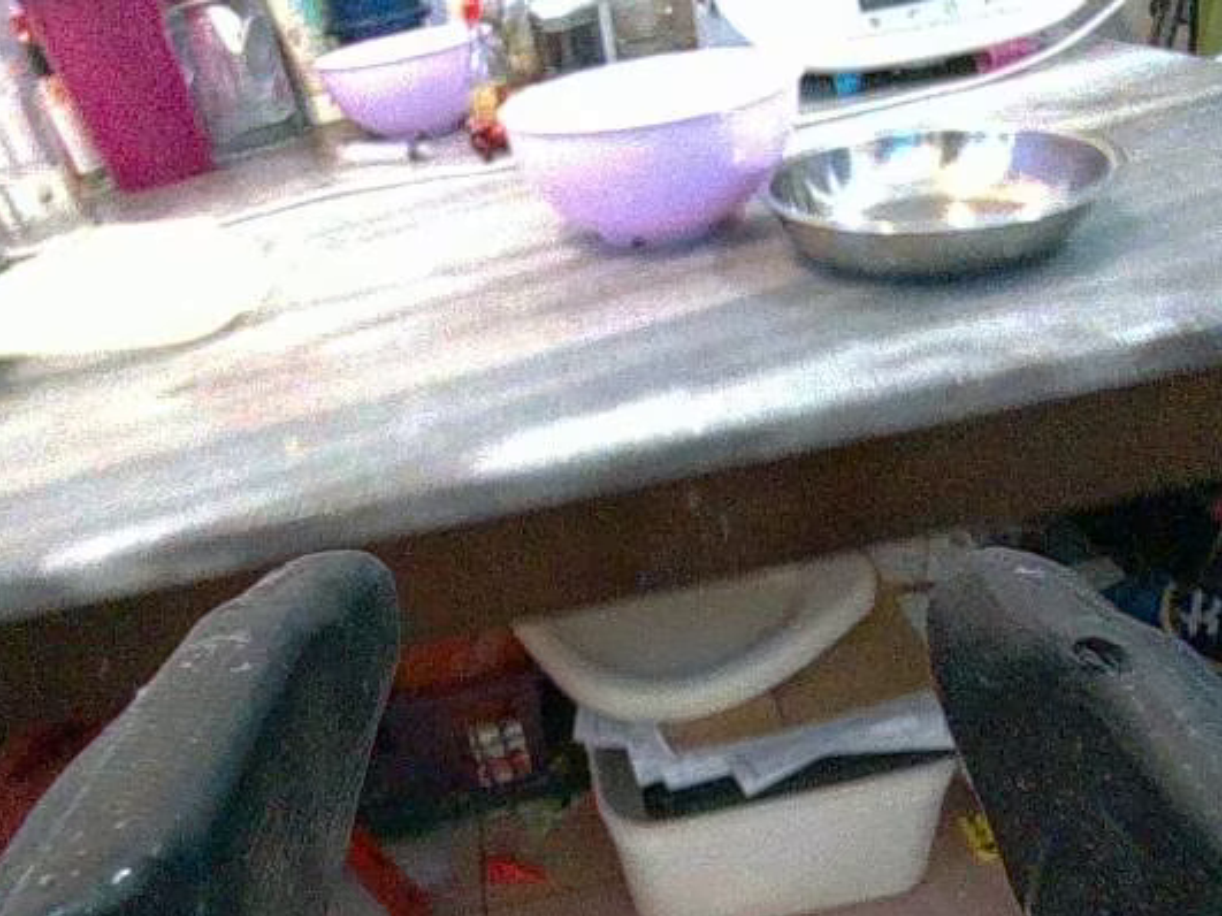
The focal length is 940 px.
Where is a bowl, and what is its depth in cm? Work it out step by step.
Position in the image: (652, 148)
Endpoints: (526, 176), (790, 123)
Span in pixels = sqrt((790 - 526)^2 + (176 - 123)^2) = 269 px
Physical span: about 11.8 cm
Distance from the camera = focal length * physical span / span in pixels = 940 * 11.8 / 269 = 41.2 cm
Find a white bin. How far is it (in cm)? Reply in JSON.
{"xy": [845, 841], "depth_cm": 86.1}
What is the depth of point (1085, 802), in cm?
7.2
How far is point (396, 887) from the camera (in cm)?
92.2
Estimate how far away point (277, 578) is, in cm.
8.9
